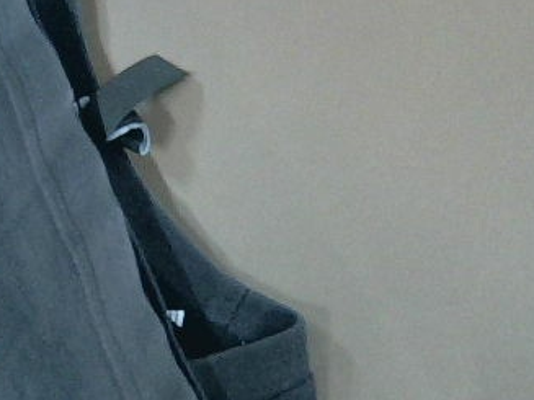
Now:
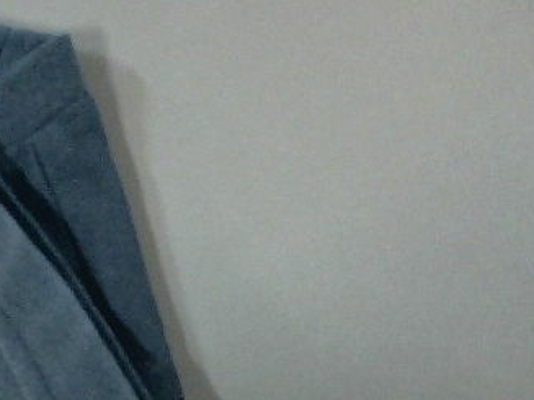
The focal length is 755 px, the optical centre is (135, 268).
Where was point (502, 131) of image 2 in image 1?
out of view
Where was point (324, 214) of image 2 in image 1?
out of view
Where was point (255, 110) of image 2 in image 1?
out of view
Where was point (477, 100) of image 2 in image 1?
out of view
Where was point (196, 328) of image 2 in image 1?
out of view
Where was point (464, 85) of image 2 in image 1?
out of view
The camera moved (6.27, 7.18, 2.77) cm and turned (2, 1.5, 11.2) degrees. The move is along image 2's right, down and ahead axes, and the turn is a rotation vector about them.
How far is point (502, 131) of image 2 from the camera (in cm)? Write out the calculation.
Same point in image 1: out of view, so can't triangulate
Estimated depth ≈ 15.8 cm
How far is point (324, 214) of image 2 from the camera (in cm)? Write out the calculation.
Same point in image 1: out of view, so can't triangulate
Estimated depth ≈ 16.5 cm
